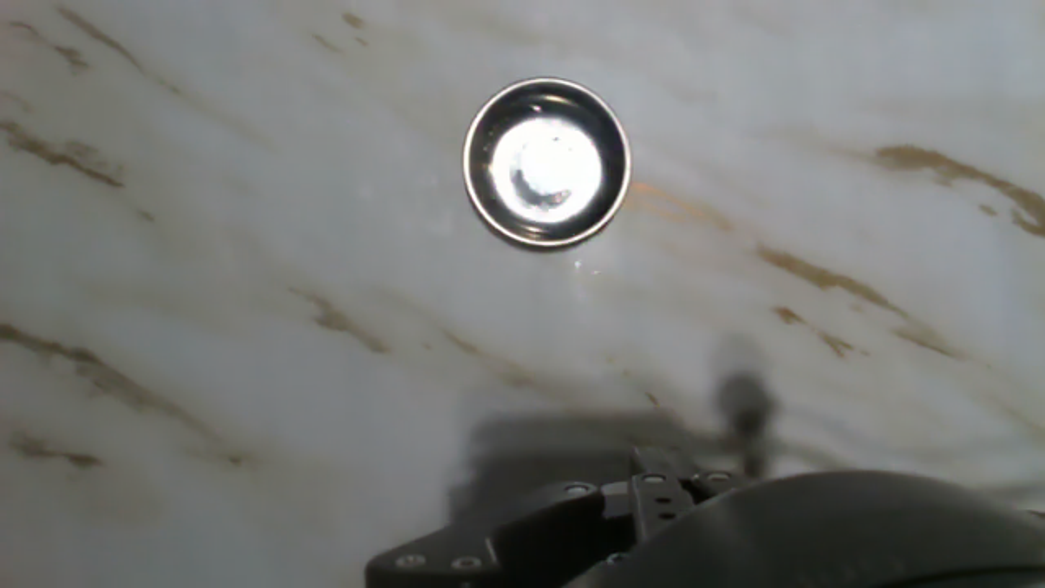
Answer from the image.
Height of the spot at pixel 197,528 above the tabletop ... 0.0 inches
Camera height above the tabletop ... 14.0 inches
